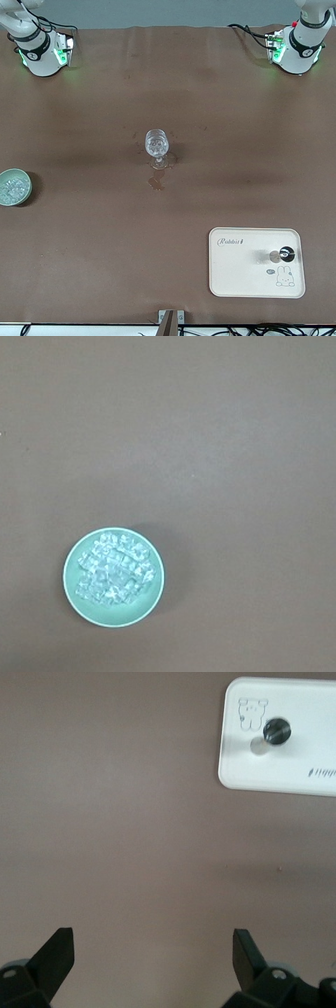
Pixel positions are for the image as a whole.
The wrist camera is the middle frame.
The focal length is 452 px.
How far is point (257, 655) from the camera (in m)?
0.671
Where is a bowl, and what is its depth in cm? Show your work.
Position in the image: (114, 579)
Opposite edges: (63, 577), (164, 577)
Apparent size = 164 - 63 = 101 px
True size ~ 13.6 cm
Depth = focal length * true size / apparent size = 452 * 13.6 / 101 = 60.9 cm
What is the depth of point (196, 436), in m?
0.638
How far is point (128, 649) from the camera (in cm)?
66.3
